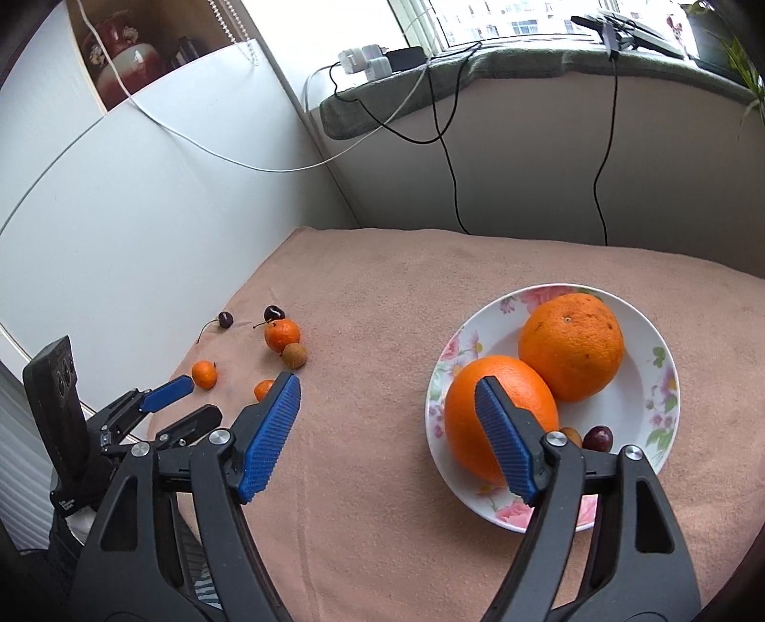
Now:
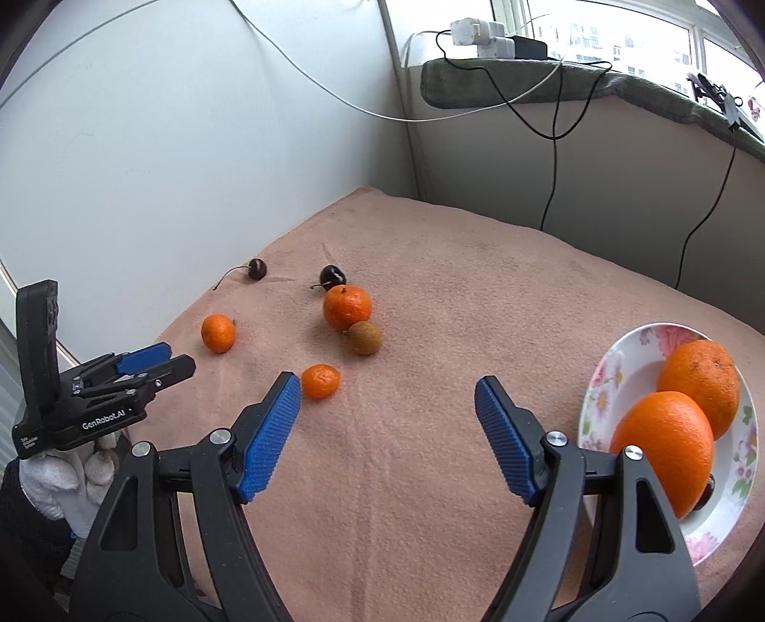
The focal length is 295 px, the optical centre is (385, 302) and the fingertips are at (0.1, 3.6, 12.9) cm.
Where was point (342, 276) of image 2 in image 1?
[280, 312]
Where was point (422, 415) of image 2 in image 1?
[332, 402]
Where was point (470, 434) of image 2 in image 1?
[364, 411]
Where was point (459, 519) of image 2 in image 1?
[358, 474]
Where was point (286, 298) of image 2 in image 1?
[247, 337]
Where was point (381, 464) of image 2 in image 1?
[308, 441]
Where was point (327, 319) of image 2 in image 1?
[270, 348]
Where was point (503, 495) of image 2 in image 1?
[388, 454]
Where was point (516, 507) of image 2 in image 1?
[398, 463]
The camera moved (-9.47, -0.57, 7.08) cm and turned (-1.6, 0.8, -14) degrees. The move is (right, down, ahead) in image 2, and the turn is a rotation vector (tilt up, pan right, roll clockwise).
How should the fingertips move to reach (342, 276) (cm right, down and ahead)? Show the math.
In image 1: (280, 312)
Lens distortion: too large to triangulate
Depth by eye ≈ 28.3 cm
Right of the camera = (x − centre x) × depth / focal length = (342 − 385) × 28.3 / 295 = -4.1 cm
Down from the camera = (y − centre y) × depth / focal length = (276 − 302) × 28.3 / 295 = -2.5 cm
Offset = (right, down, depth) − fingertips = (-4.1, -2.5, 28.3) − (0.1, 3.6, 12.9) = (-4.2, -6.1, 15.4) cm
Between the fingers? no
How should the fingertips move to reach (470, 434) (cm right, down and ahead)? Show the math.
In image 1: (364, 411)
Lens distortion: too large to triangulate
Depth by eye ≈ 16.6 cm
Right of the camera ≈ 5.3 cm
Down from the camera ≈ 8.2 cm
Offset = (right, down, depth) − fingertips = (5.3, 8.2, 16.6) − (0.1, 3.6, 12.9) = (5.2, 4.6, 3.7) cm
Between the fingers? no
